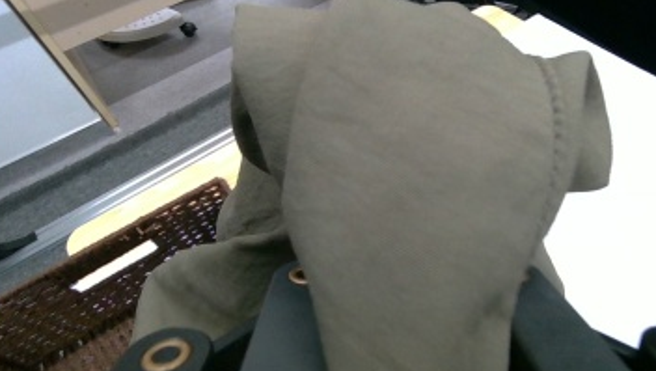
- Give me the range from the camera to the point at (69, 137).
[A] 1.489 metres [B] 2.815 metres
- A
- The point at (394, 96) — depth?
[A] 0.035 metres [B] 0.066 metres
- B
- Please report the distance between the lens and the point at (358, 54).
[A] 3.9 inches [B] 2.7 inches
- B
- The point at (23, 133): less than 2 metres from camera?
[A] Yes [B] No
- A
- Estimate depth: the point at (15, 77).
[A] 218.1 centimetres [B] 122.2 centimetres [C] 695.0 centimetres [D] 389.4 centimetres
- B
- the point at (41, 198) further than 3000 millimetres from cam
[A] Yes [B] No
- B
